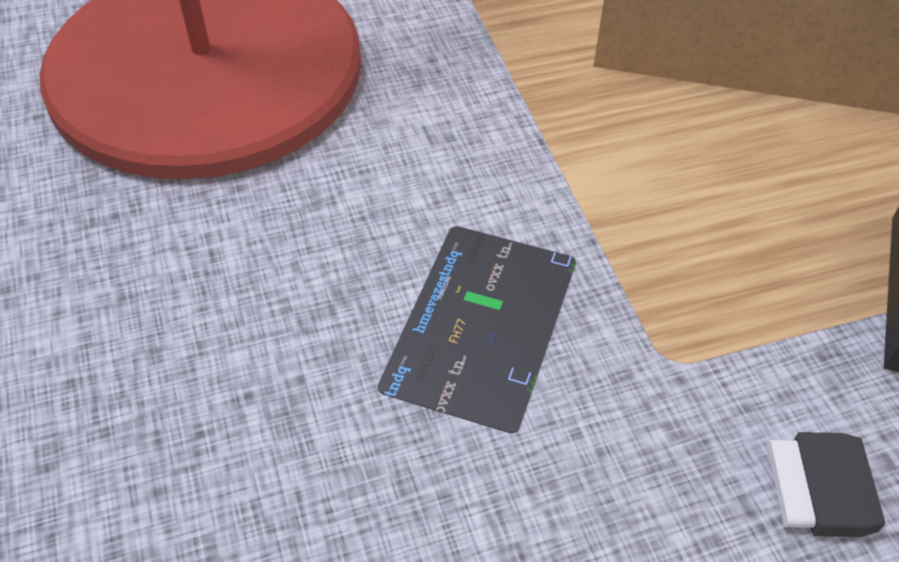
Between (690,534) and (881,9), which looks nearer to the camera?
(690,534)

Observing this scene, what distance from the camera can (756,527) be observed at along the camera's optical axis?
318mm

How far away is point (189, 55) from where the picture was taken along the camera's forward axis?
0.446 meters

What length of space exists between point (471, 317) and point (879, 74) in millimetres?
222

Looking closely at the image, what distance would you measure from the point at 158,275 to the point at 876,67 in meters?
0.324

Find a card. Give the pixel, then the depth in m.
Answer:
[480, 329], 0.366 m

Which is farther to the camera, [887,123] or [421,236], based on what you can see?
[887,123]

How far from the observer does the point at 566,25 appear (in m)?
0.484

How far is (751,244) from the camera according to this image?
0.394 meters

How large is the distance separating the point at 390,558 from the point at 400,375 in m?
0.070

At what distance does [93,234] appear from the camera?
39.5cm

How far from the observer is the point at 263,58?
0.445 m

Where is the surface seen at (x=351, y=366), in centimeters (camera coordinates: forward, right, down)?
(35.6, -3.6, 3.2)

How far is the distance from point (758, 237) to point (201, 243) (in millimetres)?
230

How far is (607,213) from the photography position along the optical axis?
40.5 cm

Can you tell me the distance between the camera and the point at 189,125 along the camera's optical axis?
41.6 centimetres

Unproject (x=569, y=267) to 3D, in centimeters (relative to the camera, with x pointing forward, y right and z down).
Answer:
(38.6, 4.8, -0.5)

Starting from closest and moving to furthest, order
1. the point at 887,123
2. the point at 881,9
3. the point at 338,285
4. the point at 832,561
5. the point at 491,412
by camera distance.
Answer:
the point at 832,561 → the point at 491,412 → the point at 338,285 → the point at 881,9 → the point at 887,123
